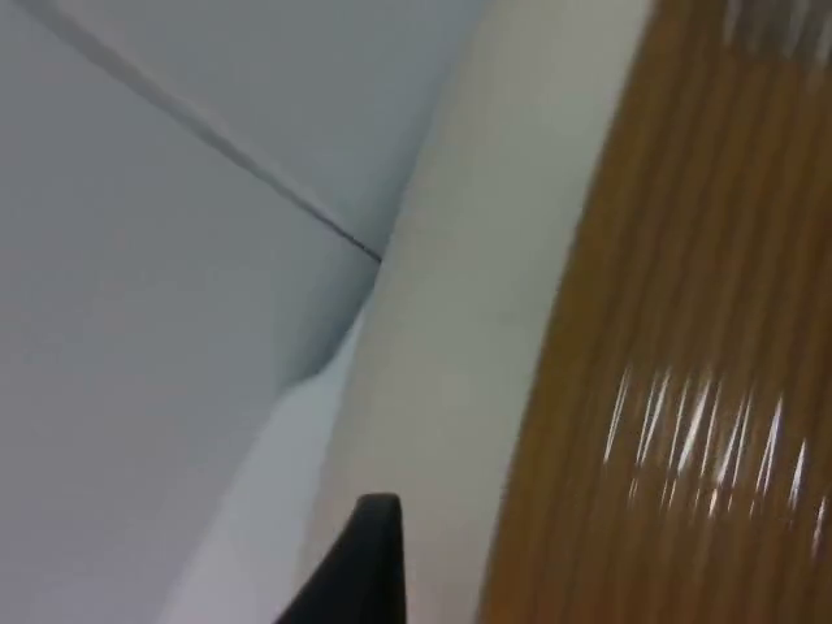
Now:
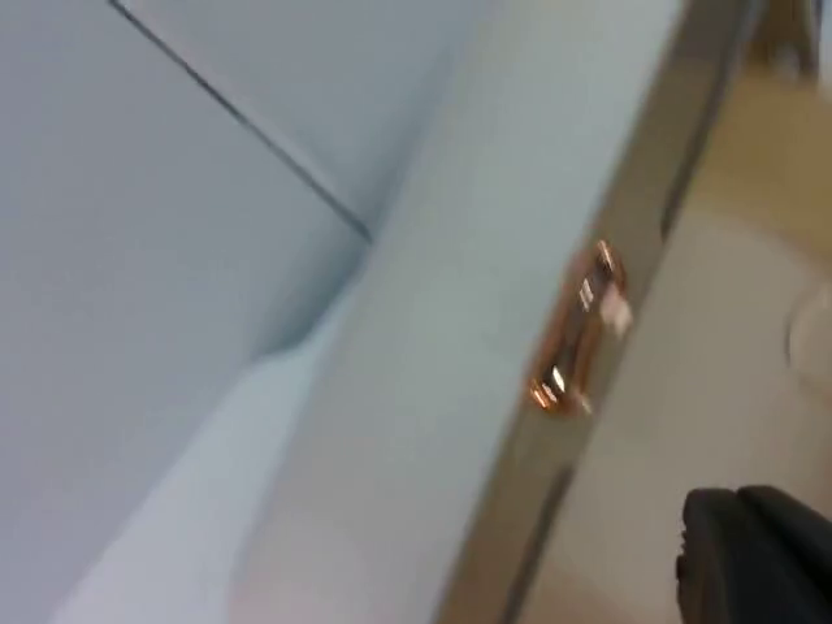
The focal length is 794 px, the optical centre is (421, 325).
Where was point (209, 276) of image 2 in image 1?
[235, 315]
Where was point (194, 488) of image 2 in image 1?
[245, 520]
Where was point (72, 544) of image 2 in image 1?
[136, 590]
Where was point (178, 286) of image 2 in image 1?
[207, 328]
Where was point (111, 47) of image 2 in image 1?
[121, 111]
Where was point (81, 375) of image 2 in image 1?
[127, 424]
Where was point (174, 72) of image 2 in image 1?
[181, 127]
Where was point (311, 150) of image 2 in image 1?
[315, 183]
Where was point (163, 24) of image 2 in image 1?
[165, 84]
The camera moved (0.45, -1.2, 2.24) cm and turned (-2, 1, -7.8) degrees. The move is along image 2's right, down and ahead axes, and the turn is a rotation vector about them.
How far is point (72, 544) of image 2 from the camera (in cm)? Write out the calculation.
In image 1: (136, 590)
Lens distortion: small
Without the rotation = (136, 590) rotated by (2, -1, 7.8) degrees = (92, 520)
Shift in y = 520 - 544 = -24 px
Pixels from centre = 520 - 325 = 195 px
Depth = (focal length · move down - pixels from centre · move ahead) / shift = (794 · (-1.2) - 195 · 2.24) / (-24) = (-952.8 - 436.8) / (-24) = -1389.6 / (-24) = 57.9 cm
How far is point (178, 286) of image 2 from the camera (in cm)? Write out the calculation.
In image 1: (207, 328)
Lens distortion: small
Without the rotation = (207, 328) rotated by (2, -1, 7.8) degrees = (195, 270)
Shift in x = 195 - 178 = 17 px
Pixels from centre = 195 - 421 = -226 px
Depth = (focal length · move right - pixels from centre · move ahead) / shift = (794 · 0.45 - (-226) · 2.24) / 17 = (357.3 - (-506.24)) / 17 = 863.54 / 17 = 50.8 cm
